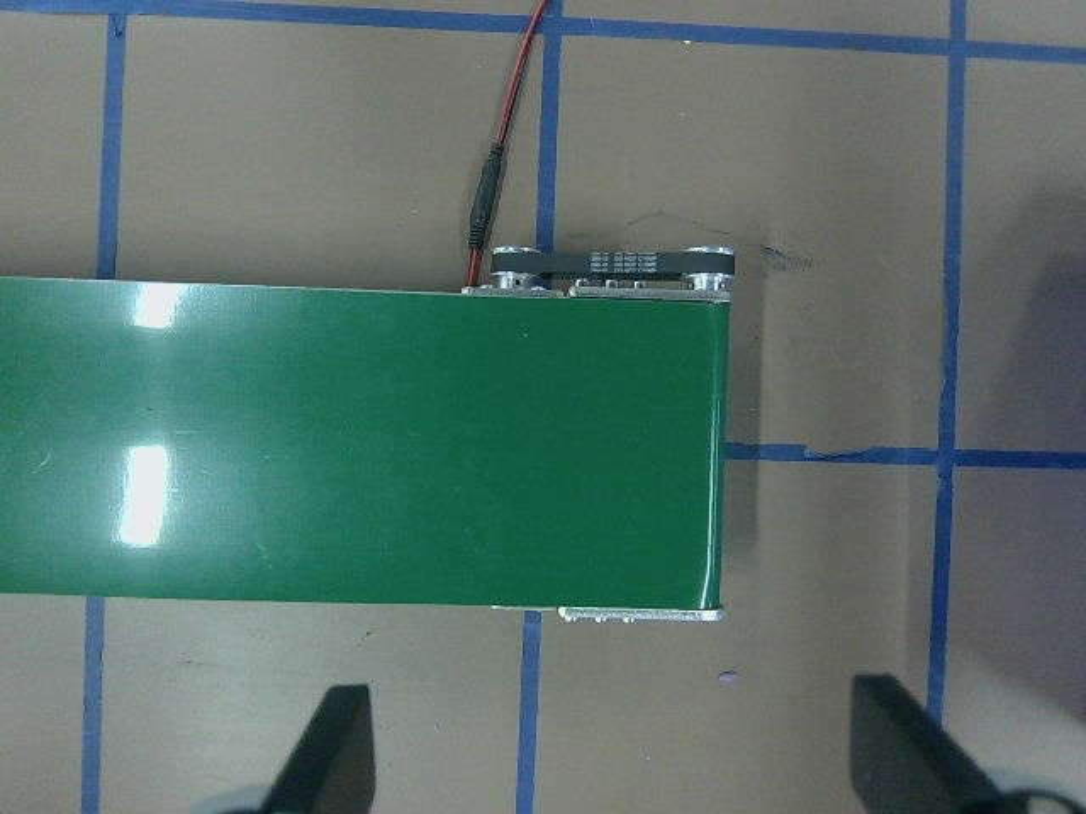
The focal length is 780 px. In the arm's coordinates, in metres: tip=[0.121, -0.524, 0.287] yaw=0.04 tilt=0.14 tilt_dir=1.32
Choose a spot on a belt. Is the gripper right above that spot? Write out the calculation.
Belt: at (357, 443)
Going straight down, the gripper lands at: (556, 546)
Error right in the image ≈ -0.095 m
Error up in the image ≈ 0.052 m
Image right, in the arm's axes = (cos(yaw), sin(yaw)) = (cos(0.04), sin(0.04)) = (0.999, 0.040)
Image up, in the arm's axes = (-sin(yaw), cos(yaw)) = (-0.040, 0.999)
Move = error right * image right + error up * image up = -0.095 * (0.999, 0.040) + 0.052 * (-0.040, 0.999) = (-0.097, 0.048) m
Target = tip + move = (0.121, -0.524) + (-0.097, 0.048) = (0.024, -0.476) m
Length of the move = sqrt((-0.097)^2 + 0.048^2) = 0.108 m
Lined up (within 0.02 m)? 0.108 >= 0.02, so no
